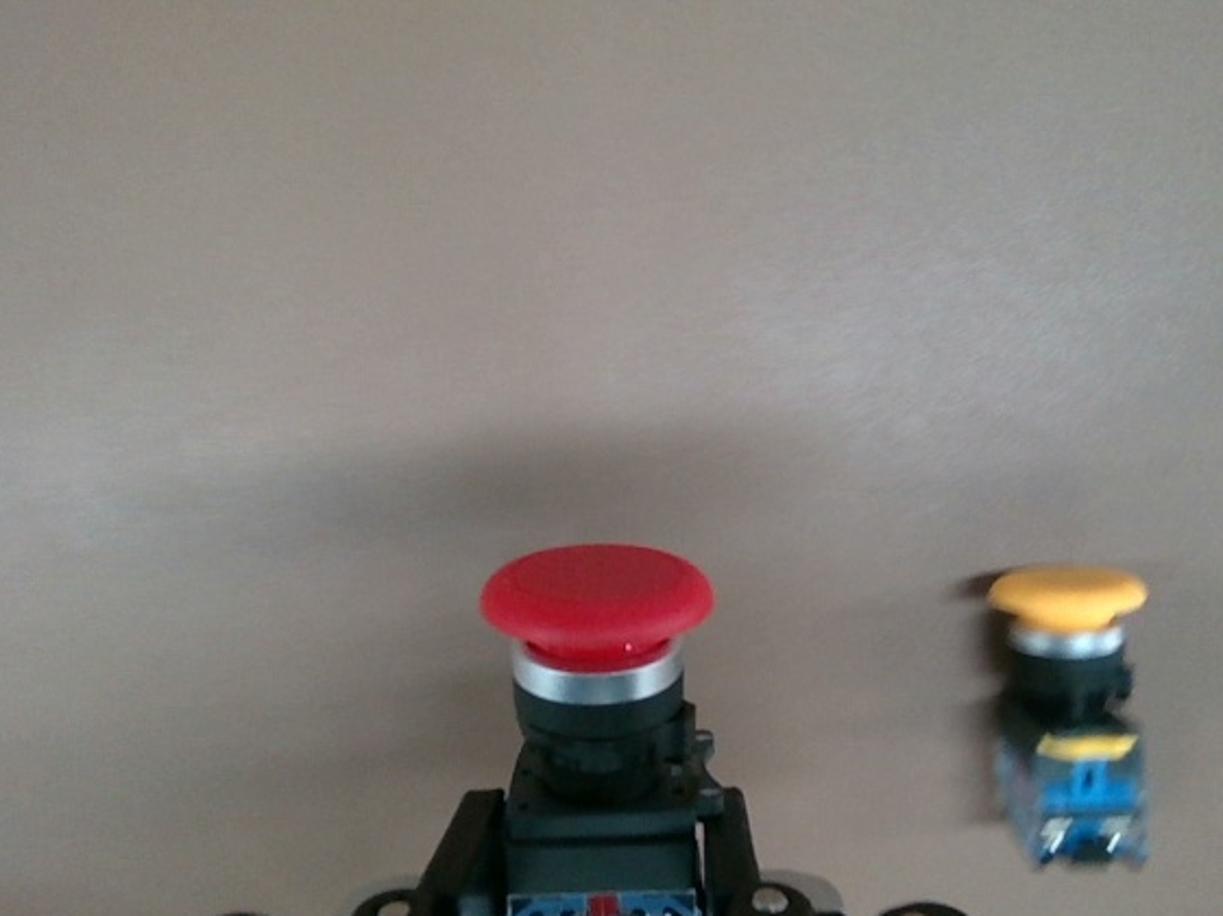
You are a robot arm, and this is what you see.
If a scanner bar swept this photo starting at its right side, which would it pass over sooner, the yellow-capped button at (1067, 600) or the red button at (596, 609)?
The yellow-capped button

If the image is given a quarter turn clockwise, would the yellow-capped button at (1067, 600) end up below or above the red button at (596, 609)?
Below

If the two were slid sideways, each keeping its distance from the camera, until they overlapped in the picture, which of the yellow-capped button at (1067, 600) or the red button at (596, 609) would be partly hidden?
The yellow-capped button

